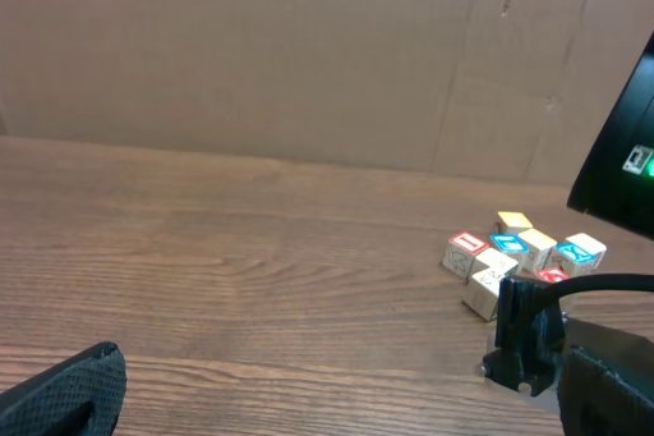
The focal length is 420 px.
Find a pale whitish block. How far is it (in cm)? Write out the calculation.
Position in the image: (480, 297)
Edge pixels: (478, 313), (486, 270)
Size in the image = sqrt((486 - 478)^2 + (313 - 270)^2) = 44 px
Physical size: about 3.8 cm
Distance = focal length * physical size / size in the image = 420 * 3.8 / 44 = 36.3 cm
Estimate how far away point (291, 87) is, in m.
0.58
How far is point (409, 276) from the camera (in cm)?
40.2
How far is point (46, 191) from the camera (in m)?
0.48
